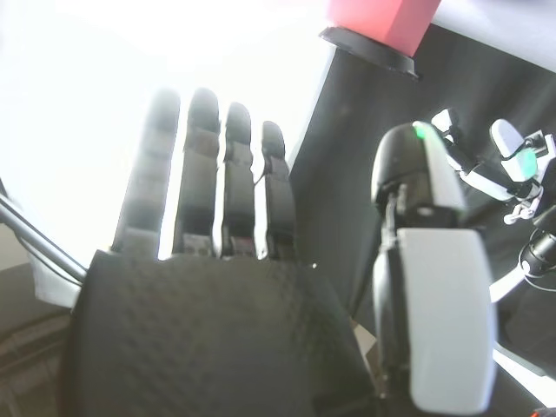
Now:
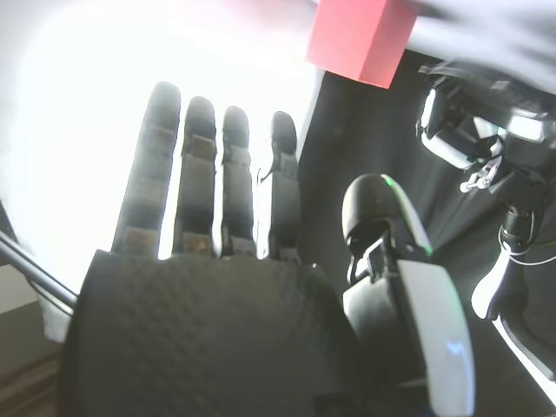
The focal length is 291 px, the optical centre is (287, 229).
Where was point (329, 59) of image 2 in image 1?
[355, 15]
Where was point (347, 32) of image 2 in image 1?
out of view
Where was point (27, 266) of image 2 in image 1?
[19, 224]
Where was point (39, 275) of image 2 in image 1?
[30, 233]
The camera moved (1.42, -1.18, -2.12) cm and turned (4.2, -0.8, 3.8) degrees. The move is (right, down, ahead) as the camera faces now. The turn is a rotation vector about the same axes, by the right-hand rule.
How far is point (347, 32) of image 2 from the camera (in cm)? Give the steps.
Same point in image 1: out of view, so can't triangulate
Depth by eye ≈ 37.9 cm
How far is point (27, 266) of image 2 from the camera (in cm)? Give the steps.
Same point in image 1: (19, 224)
Lens distortion: too large to triangulate
Depth by eye ≈ 45.7 cm
